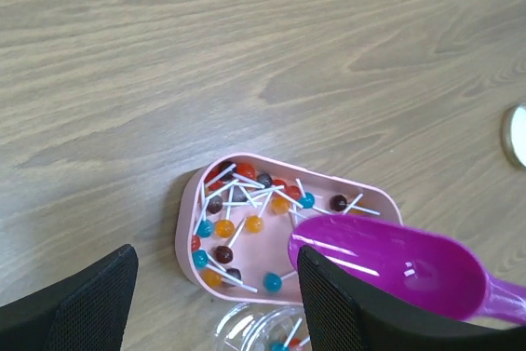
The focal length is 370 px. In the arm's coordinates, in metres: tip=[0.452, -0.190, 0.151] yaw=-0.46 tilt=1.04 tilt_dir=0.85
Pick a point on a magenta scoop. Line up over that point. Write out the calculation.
Magenta scoop: pixel (424, 267)
Going straight down, the gripper lands at: (149, 250)
Gap right in the picture ≈ 0.154 m
Gap up in the picture ≈ -0.011 m
Picture right, in the arm's axes = (cos(yaw), sin(yaw)) = (cos(-0.46), sin(-0.46)) = (0.896, -0.444)
Picture up, in the arm's axes = (-sin(yaw), cos(yaw)) = (0.444, 0.896)
Move = gap right × picture right + gap up × picture up = 0.154 × (0.896, -0.444) + (-0.011) × (0.444, 0.896) = (0.133, -0.078) m
New position = tip + move = (0.452, -0.190) + (0.133, -0.078) = (0.585, -0.268) m
Length of the move = √(0.133² + (-0.078)²) = 0.154 m
Lined up already (within 0.02 m)? 0.154 ≥ 0.02, so no
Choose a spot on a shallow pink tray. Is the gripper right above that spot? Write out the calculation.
Shallow pink tray: pixel (262, 252)
Going straight down, the gripper lands at: (149, 250)
Gap right in the picture ≈ 0.092 m
Gap up in the picture ≈ -0.001 m
Picture right, in the arm's axes = (cos(yaw), sin(yaw)) = (cos(-0.46), sin(-0.46)) = (0.896, -0.444)
Picture up, in the arm's axes = (-sin(yaw), cos(yaw)) = (0.444, 0.896)
Move = gap right × picture right + gap up × picture up = 0.092 × (0.896, -0.444) + (-0.001) × (0.444, 0.896) = (0.082, -0.042) m
New position = tip + move = (0.452, -0.190) + (0.082, -0.042) = (0.534, -0.232) m
Length of the move = √(0.082² + (-0.042)²) = 0.092 m
Lined up (within 0.02 m)? 0.092 ≥ 0.02, so no
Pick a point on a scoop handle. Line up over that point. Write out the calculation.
Scoop handle: pixel (504, 303)
Going straight down, the gripper lands at: (149, 250)
Gap right in the picture ≈ 0.177 m
Gap up in the picture ≈ -0.031 m
Picture right, in the arm's axes = (cos(yaw), sin(yaw)) = (cos(-0.46), sin(-0.46)) = (0.896, -0.444)
Picture up, in the arm's axes = (-sin(yaw), cos(yaw)) = (0.444, 0.896)
Move = gap right × picture right + gap up × picture up = 0.177 × (0.896, -0.444) + (-0.031) × (0.444, 0.896) = (0.145, -0.106) m
New position = tip + move = (0.452, -0.190) + (0.145, -0.106) = (0.597, -0.296) m
Length of the move = √(0.145² + (-0.106)²) = 0.180 m
Lined up already (within 0.02 m)? 0.180 ≥ 0.02, so no
